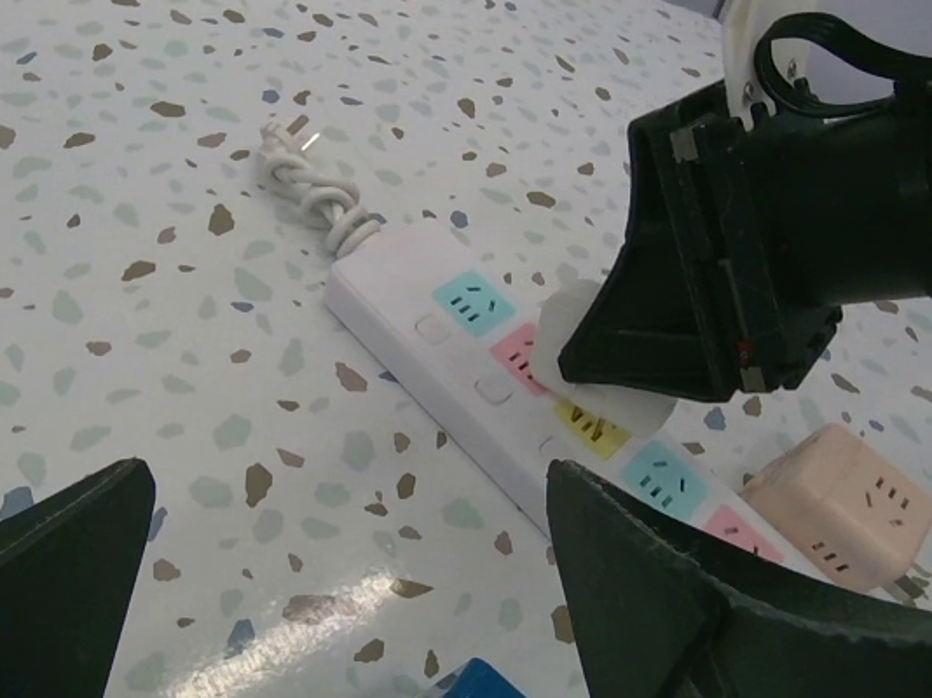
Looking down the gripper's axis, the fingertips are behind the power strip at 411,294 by 17.3 cm.
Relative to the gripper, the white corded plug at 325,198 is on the left.
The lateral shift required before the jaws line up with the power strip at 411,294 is 2.3 cm right.
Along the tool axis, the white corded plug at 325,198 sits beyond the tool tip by 25.6 cm.
